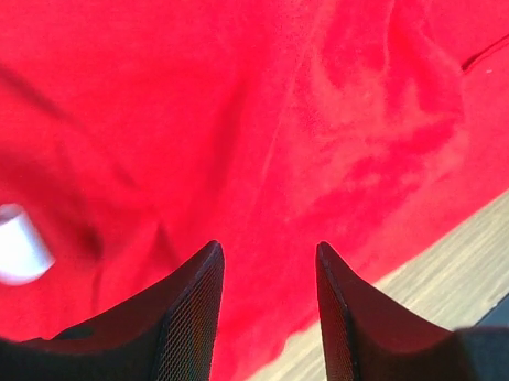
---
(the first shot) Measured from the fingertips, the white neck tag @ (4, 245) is 9 cm away.
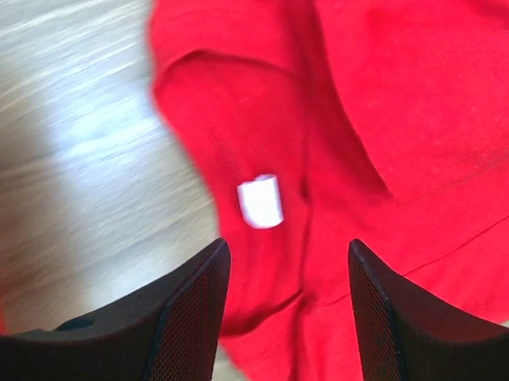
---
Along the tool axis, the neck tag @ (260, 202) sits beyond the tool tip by 5 cm.
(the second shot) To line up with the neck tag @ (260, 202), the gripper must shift left.
